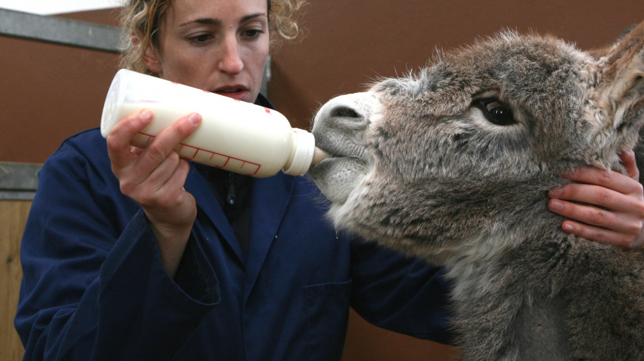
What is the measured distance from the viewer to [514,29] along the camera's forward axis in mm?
3487

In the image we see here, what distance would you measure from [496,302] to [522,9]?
227cm

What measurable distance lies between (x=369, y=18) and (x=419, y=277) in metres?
2.17

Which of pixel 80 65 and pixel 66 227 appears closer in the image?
pixel 66 227

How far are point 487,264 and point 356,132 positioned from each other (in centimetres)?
47

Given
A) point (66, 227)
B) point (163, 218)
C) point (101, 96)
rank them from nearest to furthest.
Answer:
point (163, 218), point (66, 227), point (101, 96)

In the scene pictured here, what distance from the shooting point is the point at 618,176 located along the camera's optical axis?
1.62 metres

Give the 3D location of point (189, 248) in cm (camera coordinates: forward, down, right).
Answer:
(165, 16, -32)

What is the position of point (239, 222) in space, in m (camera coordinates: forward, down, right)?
(2.27, 0.14, -0.27)

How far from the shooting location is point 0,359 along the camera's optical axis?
11.7 ft

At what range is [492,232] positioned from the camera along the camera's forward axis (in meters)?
1.65

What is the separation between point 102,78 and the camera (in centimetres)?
501

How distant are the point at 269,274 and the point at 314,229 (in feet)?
0.76

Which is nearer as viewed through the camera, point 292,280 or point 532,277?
point 532,277

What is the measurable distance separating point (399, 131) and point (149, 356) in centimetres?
81

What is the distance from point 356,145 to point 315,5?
2656 mm

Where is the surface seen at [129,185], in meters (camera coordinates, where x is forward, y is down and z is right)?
(1.46, 0.01, -0.41)

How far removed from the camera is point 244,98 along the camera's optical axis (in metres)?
2.19

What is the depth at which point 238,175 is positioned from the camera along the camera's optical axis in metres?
2.33

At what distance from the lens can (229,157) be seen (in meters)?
1.54

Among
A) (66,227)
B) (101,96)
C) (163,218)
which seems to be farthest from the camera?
(101,96)

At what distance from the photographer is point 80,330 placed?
5.34 feet
